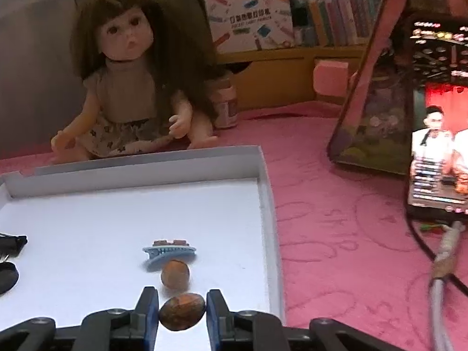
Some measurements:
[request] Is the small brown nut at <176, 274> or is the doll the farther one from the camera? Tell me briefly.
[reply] The doll.
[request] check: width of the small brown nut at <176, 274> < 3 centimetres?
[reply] yes
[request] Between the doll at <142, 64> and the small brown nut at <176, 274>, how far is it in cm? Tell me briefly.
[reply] 27.9 centimetres or so.
